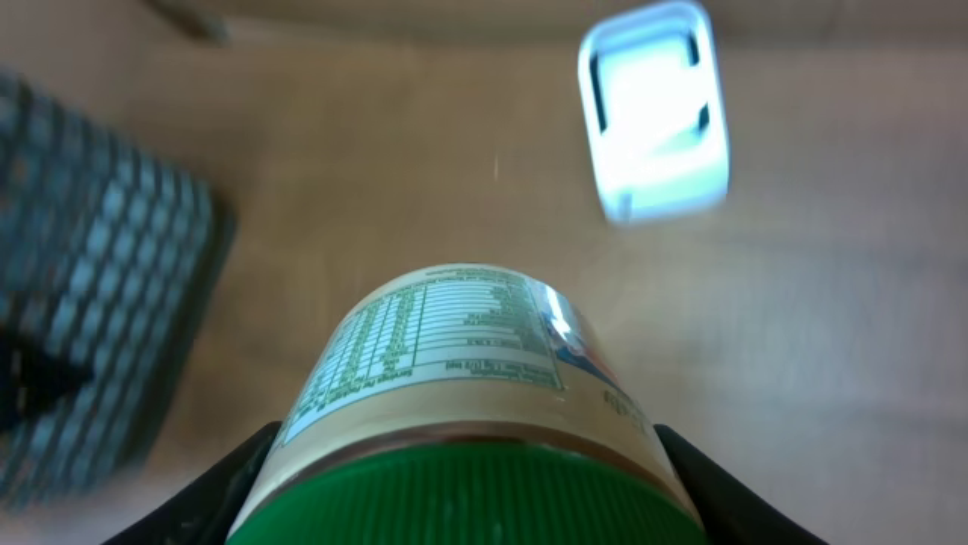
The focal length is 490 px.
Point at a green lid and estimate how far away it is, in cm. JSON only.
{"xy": [475, 492], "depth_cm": 5.7}
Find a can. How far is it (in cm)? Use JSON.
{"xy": [465, 424], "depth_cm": 6.4}
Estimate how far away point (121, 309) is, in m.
0.48
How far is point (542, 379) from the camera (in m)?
0.07
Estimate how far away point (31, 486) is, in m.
0.44
